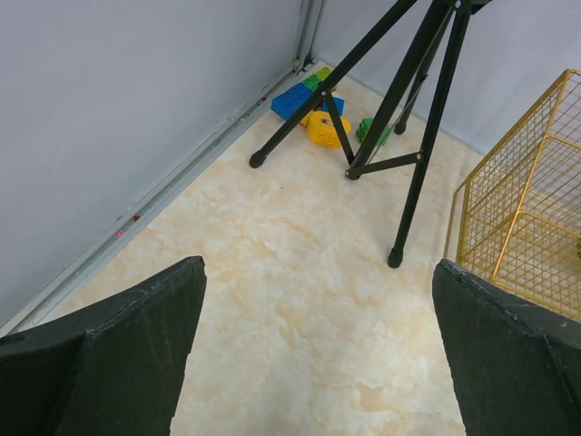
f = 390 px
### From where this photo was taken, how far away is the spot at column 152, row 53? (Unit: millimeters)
approx. 404 millimeters

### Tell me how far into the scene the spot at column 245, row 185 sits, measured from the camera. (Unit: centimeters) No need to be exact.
approx. 54 centimeters

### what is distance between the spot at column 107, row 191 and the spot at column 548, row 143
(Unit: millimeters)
approx. 645 millimeters

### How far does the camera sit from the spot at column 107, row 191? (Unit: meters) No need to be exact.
approx. 0.47 meters

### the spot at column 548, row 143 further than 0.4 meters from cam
yes

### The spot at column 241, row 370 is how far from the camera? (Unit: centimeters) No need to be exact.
approx. 41 centimeters

